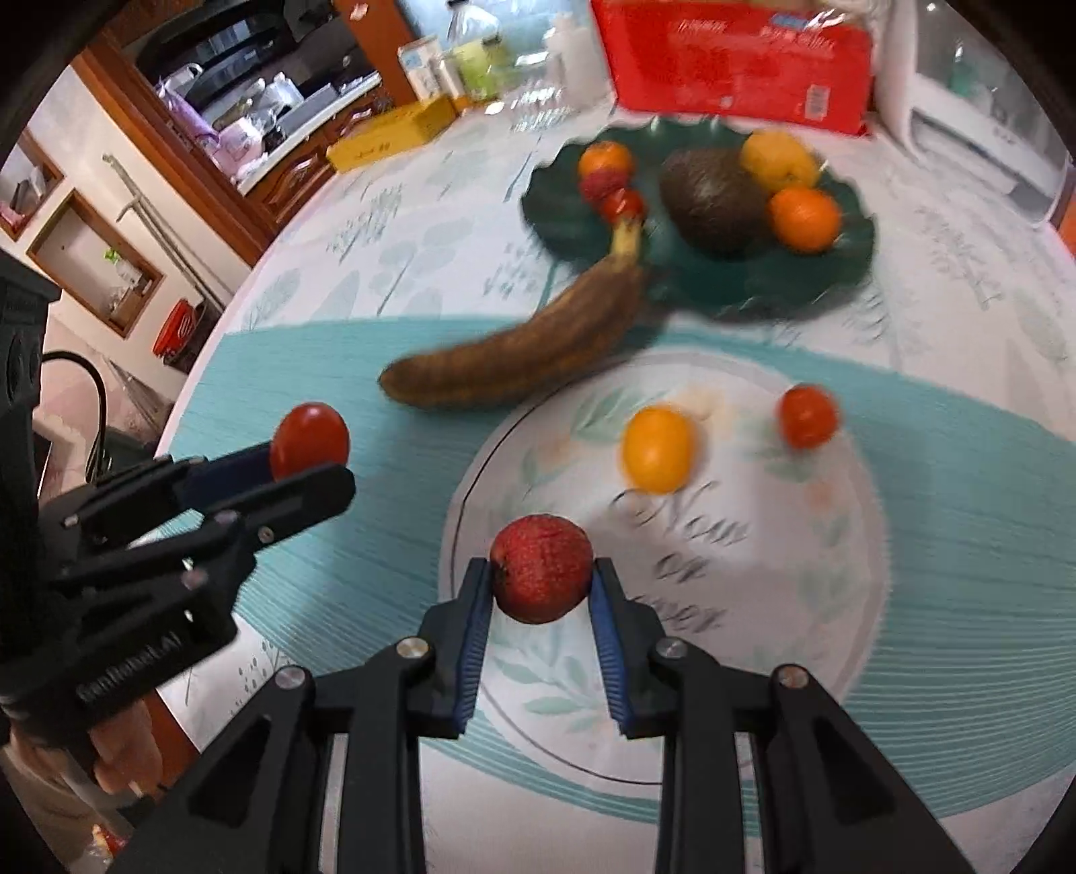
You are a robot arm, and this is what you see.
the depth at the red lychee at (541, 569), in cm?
~10.6 cm

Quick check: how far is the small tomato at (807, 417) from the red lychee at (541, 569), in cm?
~12.4 cm

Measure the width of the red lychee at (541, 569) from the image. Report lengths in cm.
~2.8 cm

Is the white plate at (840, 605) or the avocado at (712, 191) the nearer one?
The white plate

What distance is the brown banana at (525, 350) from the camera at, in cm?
~17.6 cm

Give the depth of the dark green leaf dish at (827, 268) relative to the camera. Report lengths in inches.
~6.7 in

